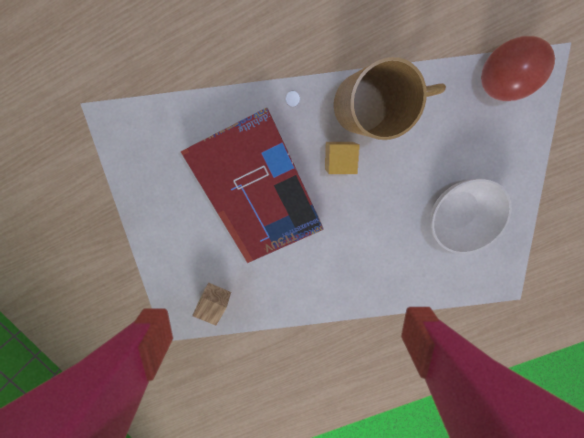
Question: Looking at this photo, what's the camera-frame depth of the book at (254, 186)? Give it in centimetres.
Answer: 37.6

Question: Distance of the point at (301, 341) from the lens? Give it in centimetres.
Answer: 49.9

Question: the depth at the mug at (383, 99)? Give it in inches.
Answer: 14.2

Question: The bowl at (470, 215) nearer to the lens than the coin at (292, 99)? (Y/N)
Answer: N

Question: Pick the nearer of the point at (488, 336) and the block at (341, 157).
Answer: block at (341, 157)

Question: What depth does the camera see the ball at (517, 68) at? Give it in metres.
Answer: 0.303

